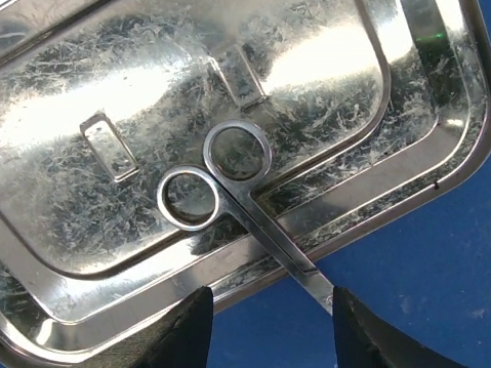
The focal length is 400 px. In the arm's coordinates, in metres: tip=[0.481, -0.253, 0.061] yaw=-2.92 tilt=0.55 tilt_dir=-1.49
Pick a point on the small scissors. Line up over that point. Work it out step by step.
Small scissors: at (231, 192)
Going straight down, the gripper lands at: (270, 257)
Offset right in the image ≈ -0.017 m
Offset up in the image ≈ 0.029 m
Image right, in the arm's axes = (cos(yaw), sin(yaw)) = (cos(-2.92), sin(-2.92)) = (-0.976, -0.220)
Image up, in the arm's axes = (-sin(yaw), cos(yaw)) = (0.220, -0.976)
Move = offset right × image right + offset up × image up = -0.017 × (-0.976, -0.220) + 0.029 × (0.220, -0.976) = (0.023, -0.025) m
Goal = tip + move = (0.481, -0.253) + (0.023, -0.025) = (0.504, -0.278) m
Distance to move = √(0.023² + (-0.025)²) = 0.034 m
Lined up to begin with (within 0.02 m)? 0.034 ≥ 0.02, so no
